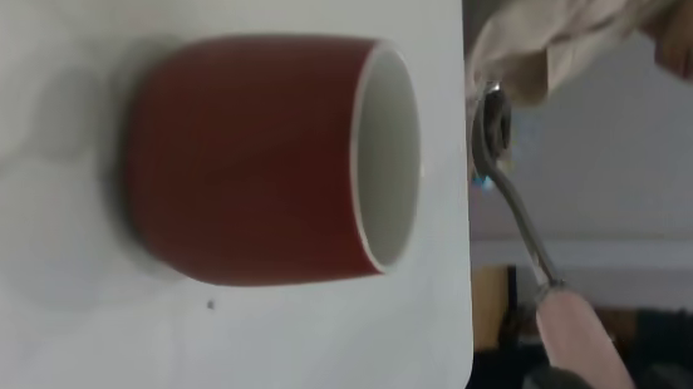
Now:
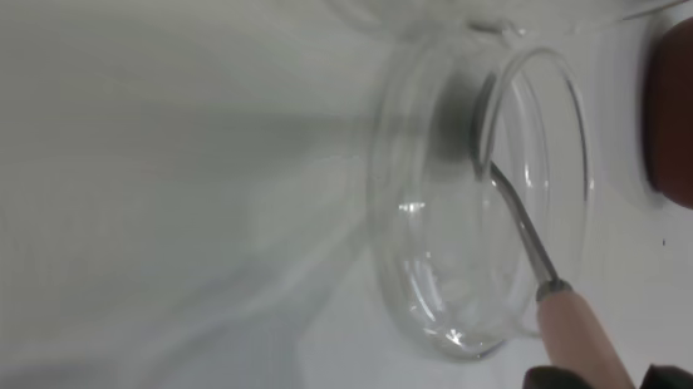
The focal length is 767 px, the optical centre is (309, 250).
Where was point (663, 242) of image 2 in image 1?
[211, 295]
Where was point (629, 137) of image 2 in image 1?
[96, 216]
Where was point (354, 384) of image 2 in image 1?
out of view
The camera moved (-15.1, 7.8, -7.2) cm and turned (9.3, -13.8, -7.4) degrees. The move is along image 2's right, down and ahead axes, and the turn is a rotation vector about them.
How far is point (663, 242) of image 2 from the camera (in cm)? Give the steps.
Match in image 1: (211, 295)
Lens distortion: small
Without the rotation = (211, 295) rotated by (-9.3, 13.8, 7.4) degrees = (383, 421)
Shift in x = 383 − 663 = -280 px
Pixels from centre = 383 − 309 = 74 px
Depth = (focal length × move right − pixels from centre × move ahead) / shift = (767 × (-15.1) − 74 × (-7.2)) / (-280) = (-11581.7 − (-532.8)) / (-280) = -11048.9 / (-280) = 39.5 cm
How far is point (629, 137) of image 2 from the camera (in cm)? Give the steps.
Match in image 1: (96, 216)
Lens distortion: small
Without the rotation = (96, 216) rotated by (-9.3, 13.8, 7.4) degrees = (283, 326)
Shift in x = 283 − 629 = -346 px
Pixels from centre = 283 − 309 = -26 px
Depth = (focal length × move right − pixels from centre × move ahead) / shift = (767 × (-15.1) − (-26) × (-7.2)) / (-346) = (-11581.7 − 187.2) / (-346) = -11768.9 / (-346) = 34.0 cm
